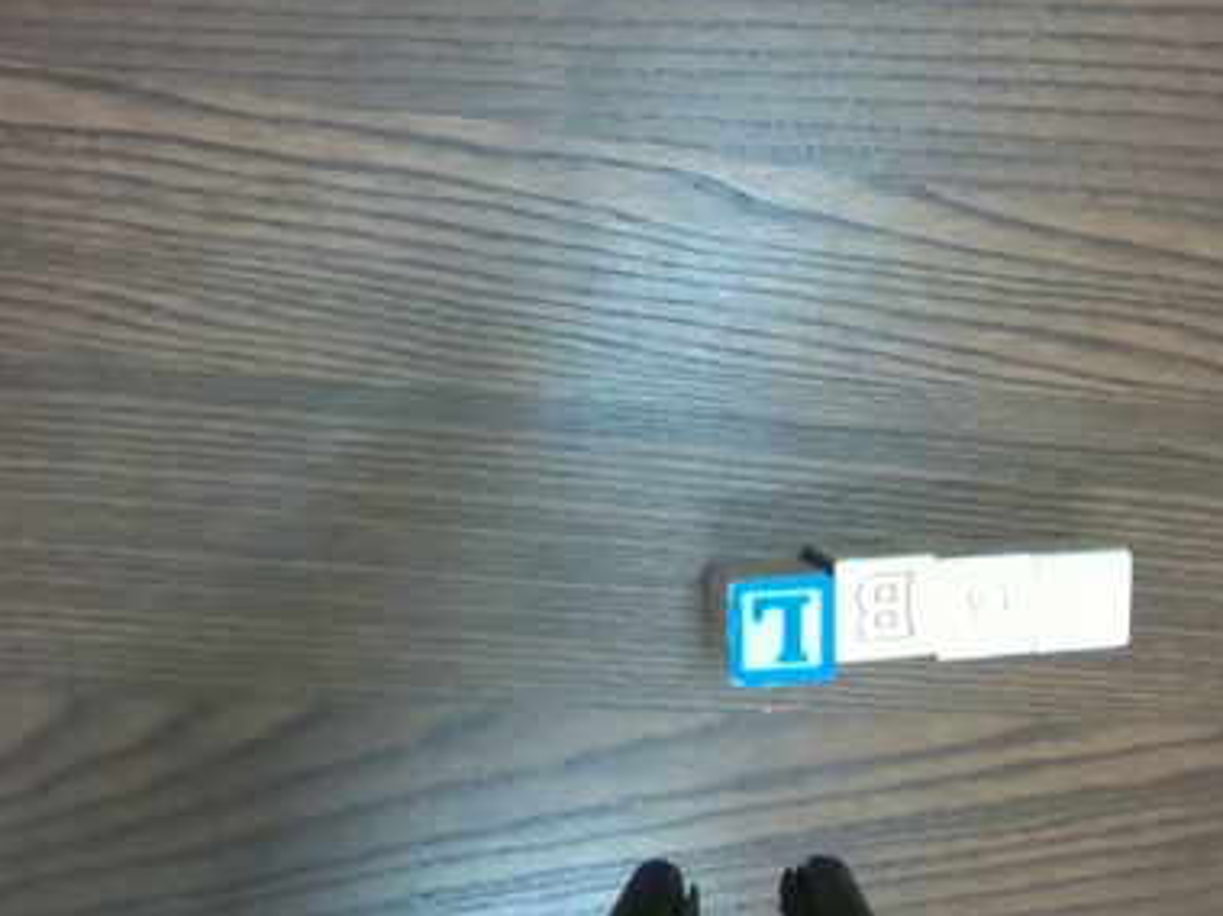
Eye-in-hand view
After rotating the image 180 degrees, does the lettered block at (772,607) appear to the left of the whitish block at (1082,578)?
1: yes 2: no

2

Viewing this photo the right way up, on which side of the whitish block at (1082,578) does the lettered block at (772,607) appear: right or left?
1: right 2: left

2

